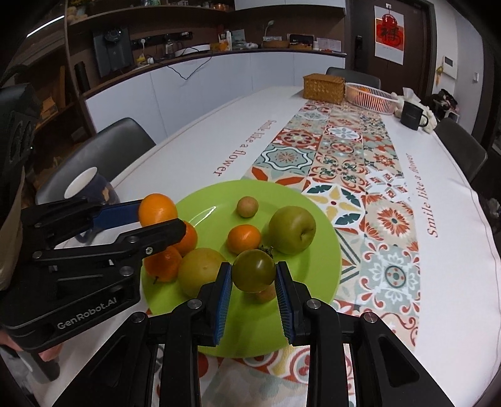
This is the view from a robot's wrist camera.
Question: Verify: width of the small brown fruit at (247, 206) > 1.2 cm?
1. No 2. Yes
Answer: 2.

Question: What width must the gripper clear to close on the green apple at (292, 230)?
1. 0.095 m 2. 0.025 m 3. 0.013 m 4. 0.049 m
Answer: 4.

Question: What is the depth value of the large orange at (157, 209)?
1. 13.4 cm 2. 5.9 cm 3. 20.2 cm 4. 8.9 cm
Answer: 1.

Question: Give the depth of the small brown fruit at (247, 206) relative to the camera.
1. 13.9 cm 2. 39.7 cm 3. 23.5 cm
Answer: 3.

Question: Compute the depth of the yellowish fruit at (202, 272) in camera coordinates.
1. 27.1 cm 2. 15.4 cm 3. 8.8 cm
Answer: 2.

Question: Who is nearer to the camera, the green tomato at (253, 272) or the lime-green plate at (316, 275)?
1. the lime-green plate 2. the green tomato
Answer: 2.

